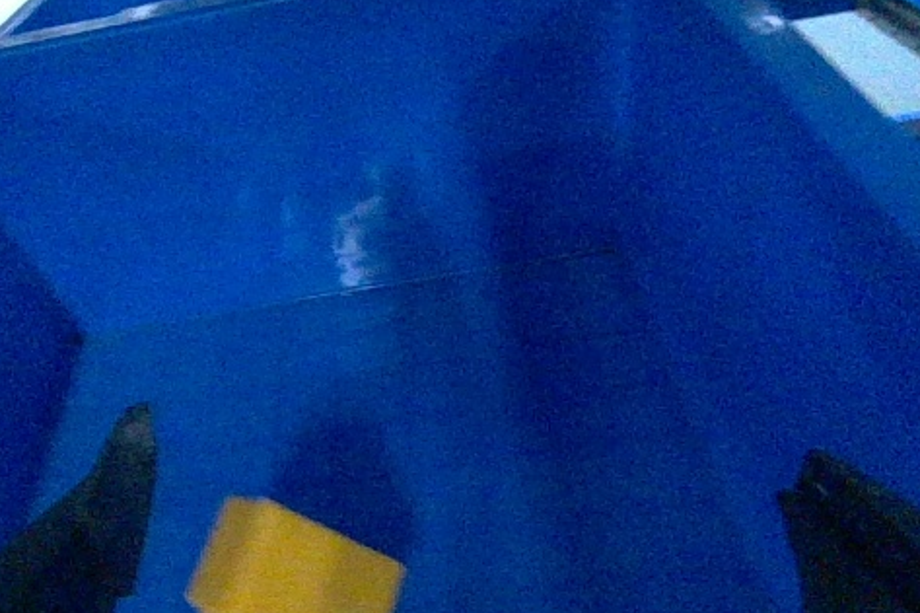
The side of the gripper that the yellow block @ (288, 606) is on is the left.
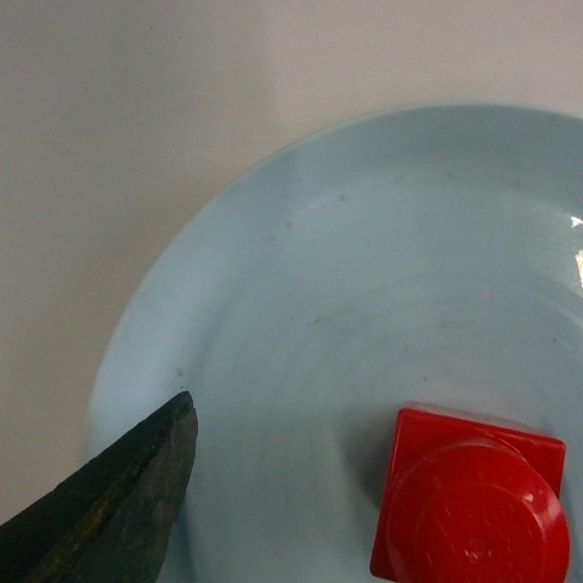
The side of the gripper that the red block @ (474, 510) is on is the right.
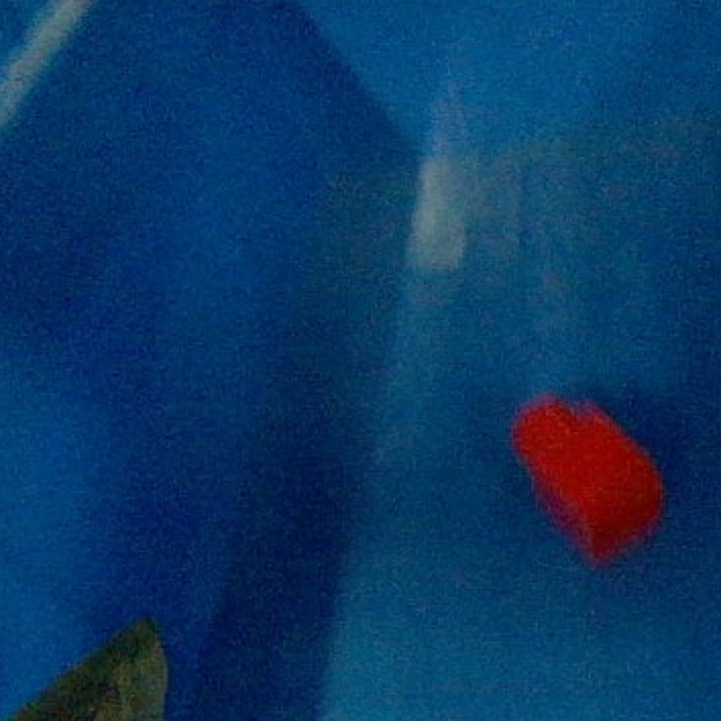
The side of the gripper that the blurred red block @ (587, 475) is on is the right.
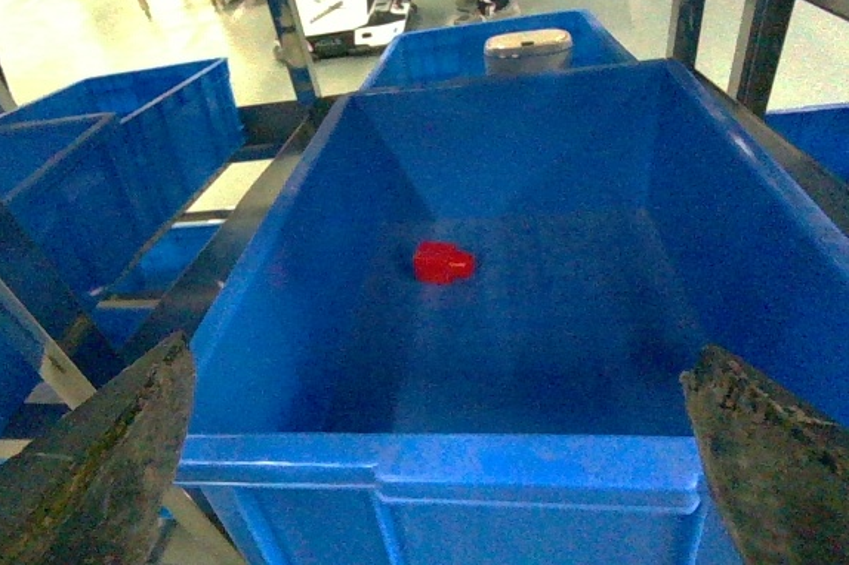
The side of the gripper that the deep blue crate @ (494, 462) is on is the right.
